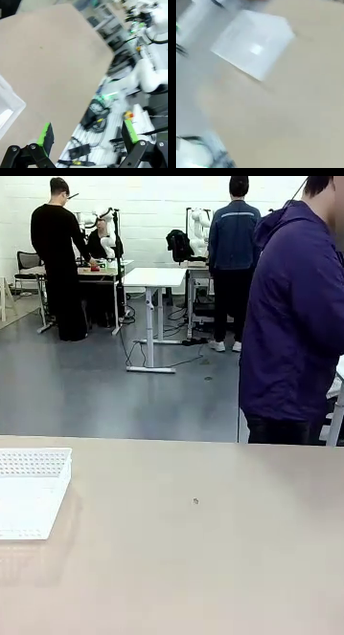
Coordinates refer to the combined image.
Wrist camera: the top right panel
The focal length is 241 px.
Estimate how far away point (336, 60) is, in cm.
61.9
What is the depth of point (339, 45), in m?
0.638
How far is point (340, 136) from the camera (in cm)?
51.7
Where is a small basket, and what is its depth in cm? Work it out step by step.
Pixel: (254, 45)
Opposite edges: (235, 66), (272, 15)
Size in the image = sqrt((272 - 235)^2 + (66 - 15)^2) = 63 px
True size ≈ 23.0 cm
Depth = focal length * true size / size in the image = 241 * 23.0 / 63 = 88.0 cm
